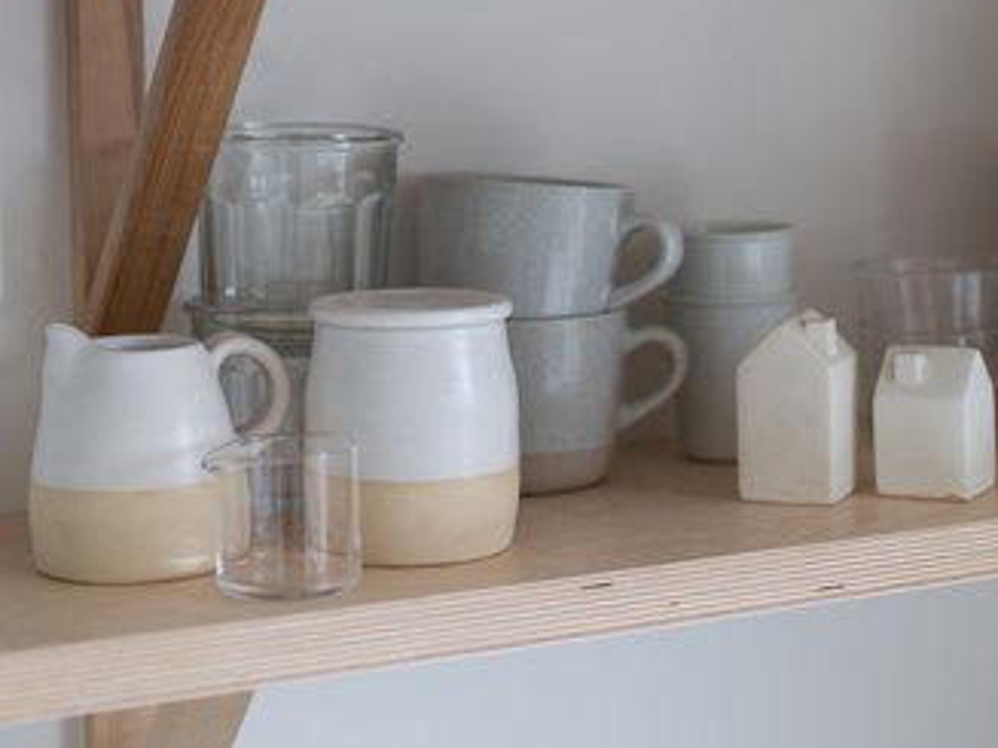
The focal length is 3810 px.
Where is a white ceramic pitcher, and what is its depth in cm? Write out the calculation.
Pixel: (135, 453)
Endpoints: (71, 578), (190, 340)
Apparent size = √((190 − 71)² + (578 − 340)²) = 266 px
True size ≈ 11.5 cm
Depth = focal length × true size / apparent size = 3810 × 11.5 / 266 = 164.7 cm
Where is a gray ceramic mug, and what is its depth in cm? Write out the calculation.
Pixel: (538, 242)
Endpoints: (416, 224), (679, 261)
Apparent size = √((679 − 416)² + (261 − 224)²) = 266 px
True size ≈ 12.5 cm
Depth = focal length × true size / apparent size = 3810 × 12.5 / 266 = 179.0 cm
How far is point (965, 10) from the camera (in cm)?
208.5
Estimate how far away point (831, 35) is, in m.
2.048
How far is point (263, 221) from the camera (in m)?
1.785
